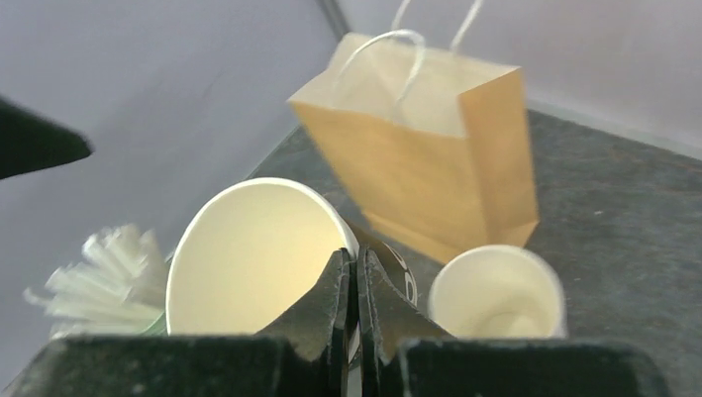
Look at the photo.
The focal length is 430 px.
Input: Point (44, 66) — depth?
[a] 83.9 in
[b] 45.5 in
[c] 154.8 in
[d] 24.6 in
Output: [d] 24.6 in
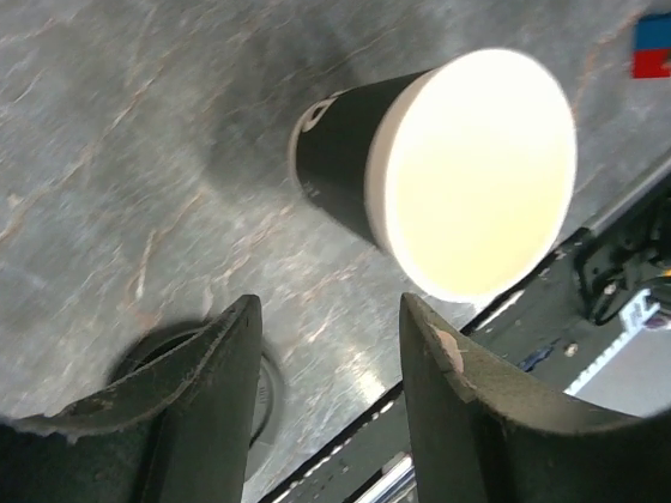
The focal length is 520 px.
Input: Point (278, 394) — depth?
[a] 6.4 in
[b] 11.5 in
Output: [b] 11.5 in
